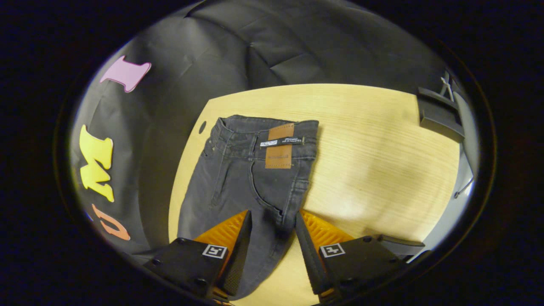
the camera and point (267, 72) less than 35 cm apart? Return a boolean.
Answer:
false
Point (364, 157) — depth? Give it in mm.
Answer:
~109 mm
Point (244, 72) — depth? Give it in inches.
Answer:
~21.7 in
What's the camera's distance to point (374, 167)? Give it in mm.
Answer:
~100 mm
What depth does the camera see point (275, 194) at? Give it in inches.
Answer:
~6.0 in
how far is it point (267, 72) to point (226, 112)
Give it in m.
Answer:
~0.545 m
